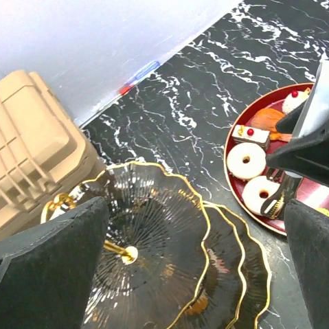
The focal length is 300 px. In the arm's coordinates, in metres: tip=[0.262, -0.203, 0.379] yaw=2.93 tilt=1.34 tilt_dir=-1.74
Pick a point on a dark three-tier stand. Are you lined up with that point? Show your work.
Dark three-tier stand: at (155, 205)
Spot straight below the gripper: (237, 265)
Gap right in the image ≈ -0.068 m
Gap up in the image ≈ 0.045 m
Image right, in the arm's axes = (cos(yaw), sin(yaw)) = (cos(2.93), sin(2.93)) = (-0.978, 0.210)
Image up, in the arm's axes = (-sin(yaw), cos(yaw)) = (-0.210, -0.978)
Move = gap right × image right + gap up × image up = -0.068 × (-0.978, 0.210) + 0.045 × (-0.210, -0.978) = (0.057, -0.058) m
Goal = tip + move = (0.262, -0.203) + (0.057, -0.058) = (0.319, -0.261) m
Distance to move = √(0.057² + (-0.058)²) = 0.081 m
Lined up (within 0.02 m)? 0.081 ≥ 0.02, so no
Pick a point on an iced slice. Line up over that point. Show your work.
Iced slice: at (251, 135)
Spot straight below the gripper: (237, 265)
Gap right in the image ≈ 0.029 m
Gap up in the image ≈ 0.235 m
Image right, in the arm's axes = (cos(yaw), sin(yaw)) = (cos(2.93), sin(2.93)) = (-0.978, 0.210)
Image up, in the arm's axes = (-sin(yaw), cos(yaw)) = (-0.210, -0.978)
Move = gap right × image right + gap up × image up = 0.029 × (-0.978, 0.210) + 0.235 × (-0.210, -0.978) = (-0.078, -0.224) m
Goal = tip + move = (0.262, -0.203) + (-0.078, -0.224) = (0.184, -0.427) m
Distance to move = √((-0.078)² + (-0.224)²) = 0.237 m
Lined up before the move (within 0.02 m)? 0.237 ≥ 0.02, so no
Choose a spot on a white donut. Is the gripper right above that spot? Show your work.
White donut: at (260, 193)
Spot straight below the gripper: (237, 265)
Gap right in the image ≈ 0.035 m
Gap up in the image ≈ 0.130 m
Image right, in the arm's axes = (cos(yaw), sin(yaw)) = (cos(2.93), sin(2.93)) = (-0.978, 0.210)
Image up, in the arm's axes = (-sin(yaw), cos(yaw)) = (-0.210, -0.978)
Move = gap right × image right + gap up × image up = 0.035 × (-0.978, 0.210) + 0.130 × (-0.210, -0.978) = (-0.062, -0.120) m
Goal = tip + move = (0.262, -0.203) + (-0.062, -0.120) = (0.200, -0.323) m
Distance to move = √((-0.062)² + (-0.120)²) = 0.135 m
Lined up (within 0.02 m)? 0.135 ≥ 0.02, so no
